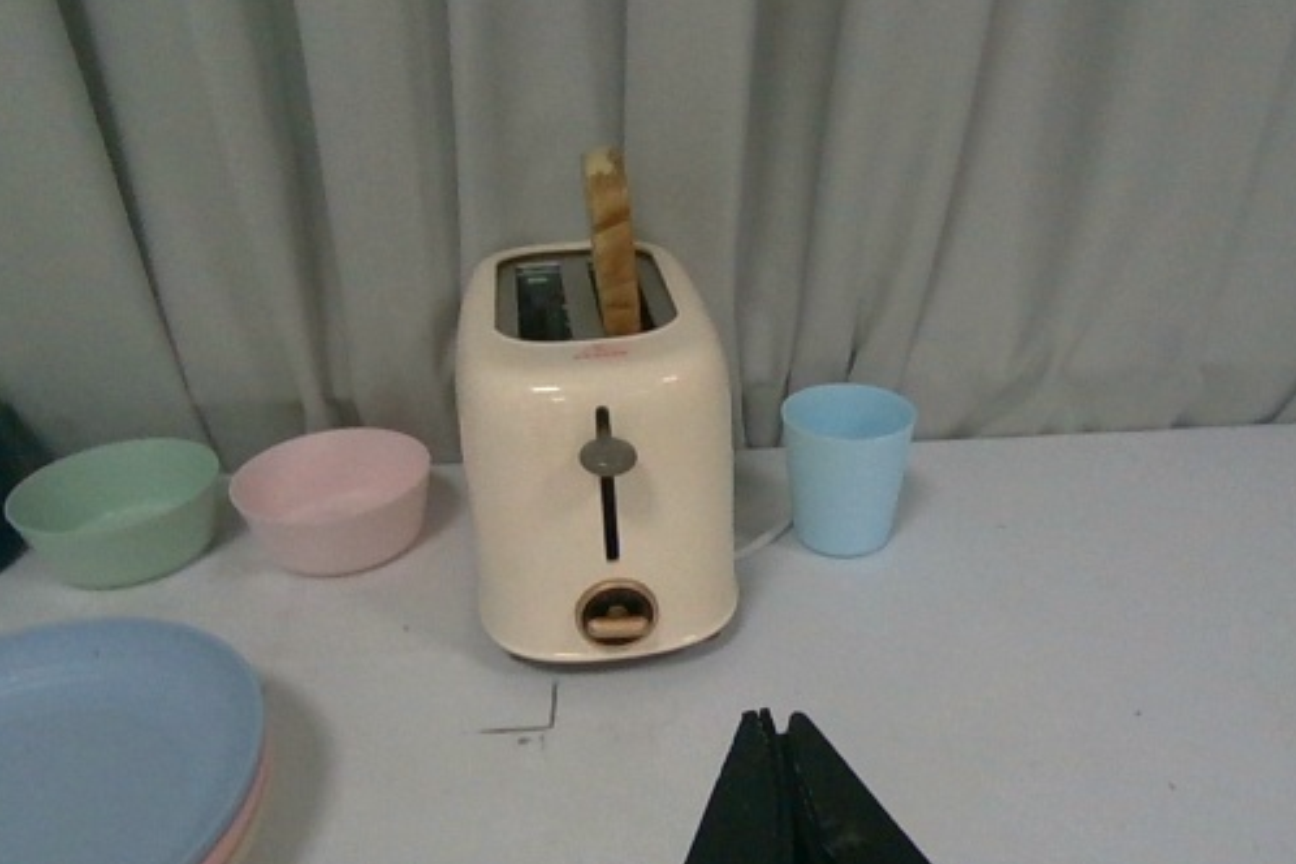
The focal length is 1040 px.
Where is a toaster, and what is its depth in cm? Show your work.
Location: (599, 446)
Edges: (464, 461), (729, 443)
Apparent size = sqrt((729 - 464)**2 + (461 - 443)**2) = 266 px
Physical size ~ 12.2 cm
Distance = focal length * physical size / apparent size = 1040 * 12.2 / 266 = 47.7 cm
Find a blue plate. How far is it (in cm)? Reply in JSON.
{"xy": [27, 787], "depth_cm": 45.9}
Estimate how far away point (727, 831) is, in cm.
8.0
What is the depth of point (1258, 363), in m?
0.707
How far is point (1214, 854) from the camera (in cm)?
41.5
